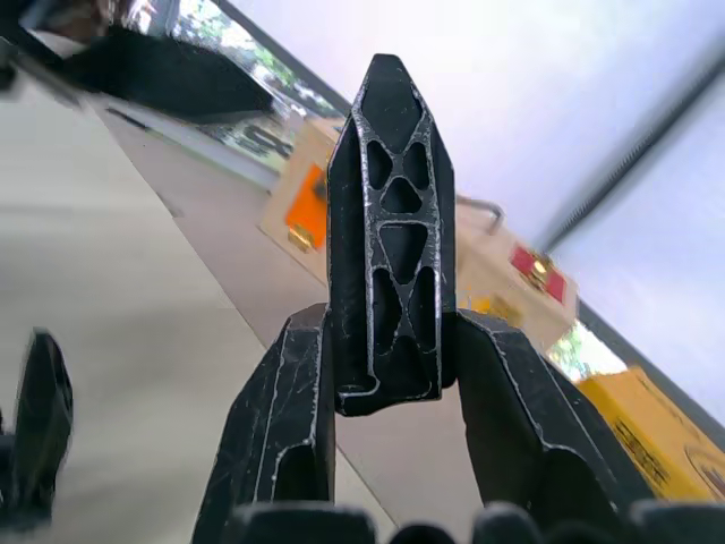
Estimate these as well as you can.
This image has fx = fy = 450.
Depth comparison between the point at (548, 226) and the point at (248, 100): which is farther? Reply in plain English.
That would be the point at (548, 226).
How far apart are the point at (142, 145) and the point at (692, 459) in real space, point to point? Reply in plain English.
The distance is about 60.9 centimeters.
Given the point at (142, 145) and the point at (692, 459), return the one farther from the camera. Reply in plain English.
The point at (142, 145) is farther.
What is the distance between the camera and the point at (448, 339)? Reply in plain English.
I'd estimate 9.2 centimeters.
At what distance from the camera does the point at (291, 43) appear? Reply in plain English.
95.8 centimeters or so.
